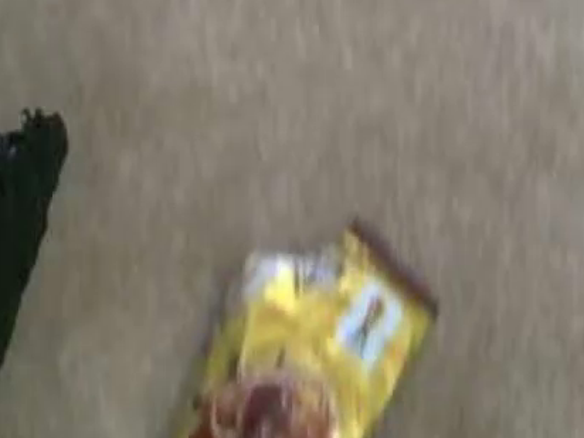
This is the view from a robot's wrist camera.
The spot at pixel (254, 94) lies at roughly 35.8 cm from the camera.
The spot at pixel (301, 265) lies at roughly 31.1 cm from the camera.
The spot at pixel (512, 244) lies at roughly 34.5 cm from the camera.
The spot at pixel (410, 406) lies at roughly 31.7 cm from the camera.
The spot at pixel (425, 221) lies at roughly 34.3 cm from the camera.
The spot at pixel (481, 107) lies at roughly 36.7 cm from the camera.
